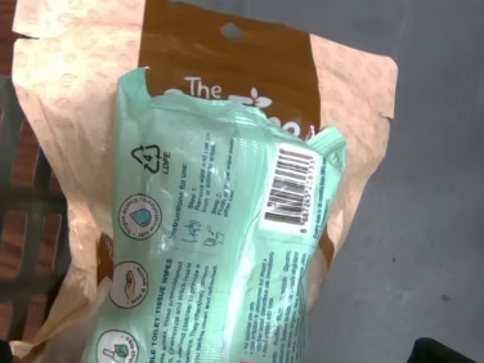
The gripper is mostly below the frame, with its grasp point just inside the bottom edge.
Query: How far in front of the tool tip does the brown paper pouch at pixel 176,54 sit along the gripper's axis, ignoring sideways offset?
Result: 0.085 m.
